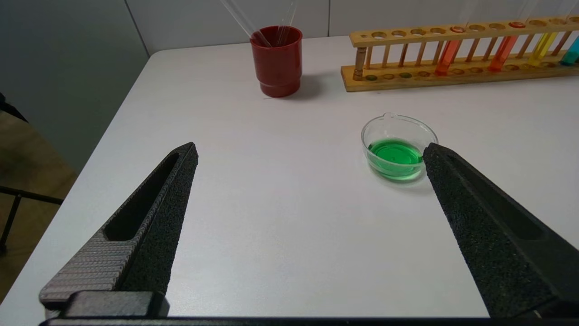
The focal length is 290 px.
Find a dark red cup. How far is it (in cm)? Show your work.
Pixel: (278, 60)
Edges: (255, 67), (301, 59)
Span in pixels = sqrt((301 - 255)**2 + (67 - 59)**2) = 47 px
Actual span ~ 7.3 cm
Distance = focal length * actual span / span in pixels = 290 * 7.3 / 47 = 45.0 cm
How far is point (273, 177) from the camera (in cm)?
37.4
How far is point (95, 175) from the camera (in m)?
0.398
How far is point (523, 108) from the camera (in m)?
0.433
